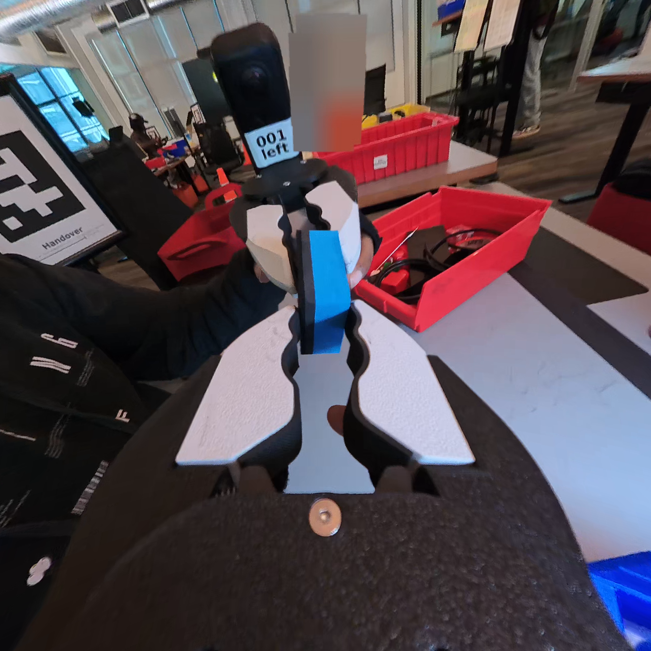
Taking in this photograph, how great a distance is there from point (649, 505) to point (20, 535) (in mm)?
533

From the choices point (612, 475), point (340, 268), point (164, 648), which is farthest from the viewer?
point (612, 475)

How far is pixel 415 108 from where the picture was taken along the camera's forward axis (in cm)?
110.3

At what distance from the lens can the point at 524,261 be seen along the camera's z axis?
19.59 inches

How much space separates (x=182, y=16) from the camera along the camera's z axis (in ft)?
15.70

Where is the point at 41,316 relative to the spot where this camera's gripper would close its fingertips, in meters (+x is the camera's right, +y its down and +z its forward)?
(-0.343, -0.003, 0.187)

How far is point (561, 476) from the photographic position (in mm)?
260

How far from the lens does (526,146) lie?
3.00 meters

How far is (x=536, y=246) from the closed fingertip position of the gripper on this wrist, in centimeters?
56.9

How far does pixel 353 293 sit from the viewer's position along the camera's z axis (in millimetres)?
546

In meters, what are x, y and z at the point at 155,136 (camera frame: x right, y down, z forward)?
(-2.729, -3.040, 4.384)

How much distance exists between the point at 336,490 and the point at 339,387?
0.13 m

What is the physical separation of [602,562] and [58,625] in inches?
10.56

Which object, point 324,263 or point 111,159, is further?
point 111,159

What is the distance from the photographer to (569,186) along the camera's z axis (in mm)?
2139

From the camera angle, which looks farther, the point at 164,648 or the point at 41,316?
the point at 41,316

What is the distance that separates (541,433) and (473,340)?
0.14 m

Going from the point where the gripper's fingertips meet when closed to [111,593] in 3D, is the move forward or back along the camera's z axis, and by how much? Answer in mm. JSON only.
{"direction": "back", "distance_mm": 103}

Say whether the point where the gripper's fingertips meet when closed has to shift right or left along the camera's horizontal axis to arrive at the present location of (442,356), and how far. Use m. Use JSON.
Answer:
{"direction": "right", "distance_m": 0.168}

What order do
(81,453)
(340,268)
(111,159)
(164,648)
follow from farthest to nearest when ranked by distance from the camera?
(111,159) → (81,453) → (340,268) → (164,648)

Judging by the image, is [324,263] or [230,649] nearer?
[230,649]

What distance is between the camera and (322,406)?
37.4 cm

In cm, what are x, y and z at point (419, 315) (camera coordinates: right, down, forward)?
(13.5, -1.4, 39.1)

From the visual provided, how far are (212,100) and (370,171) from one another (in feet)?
17.64

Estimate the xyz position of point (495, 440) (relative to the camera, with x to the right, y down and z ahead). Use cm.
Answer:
(4.1, 2.8, 6.7)

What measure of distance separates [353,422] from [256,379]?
32 millimetres

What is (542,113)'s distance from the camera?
3731 millimetres
